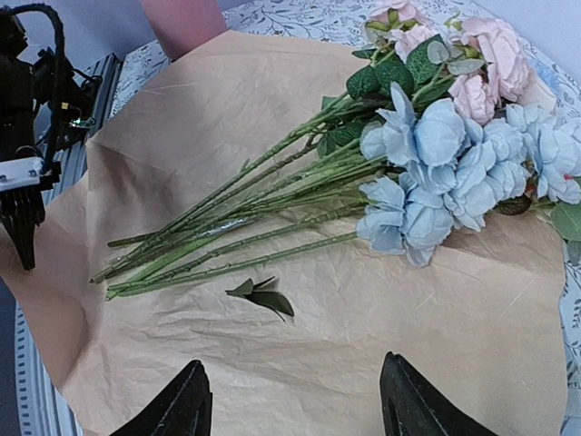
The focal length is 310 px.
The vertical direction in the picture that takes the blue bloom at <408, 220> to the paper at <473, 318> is down.
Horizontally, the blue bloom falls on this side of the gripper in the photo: right
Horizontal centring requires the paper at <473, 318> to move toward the left.
